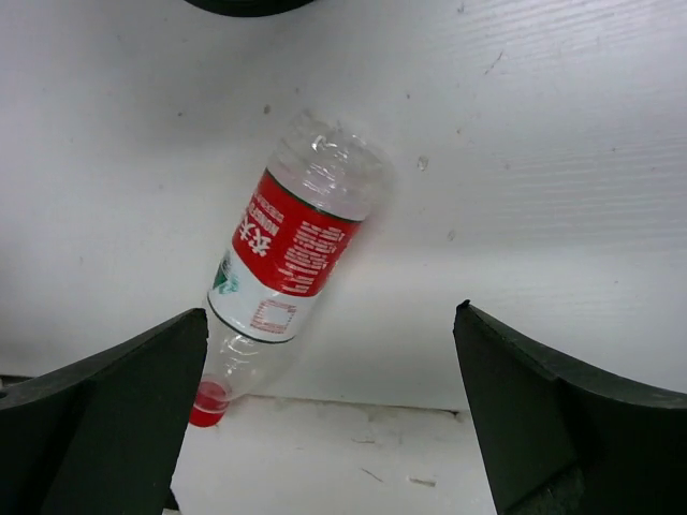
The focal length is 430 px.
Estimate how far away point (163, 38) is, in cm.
28.8
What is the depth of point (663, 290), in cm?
22.0
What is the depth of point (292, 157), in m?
0.236
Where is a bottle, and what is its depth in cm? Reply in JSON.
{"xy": [320, 185], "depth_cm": 22.5}
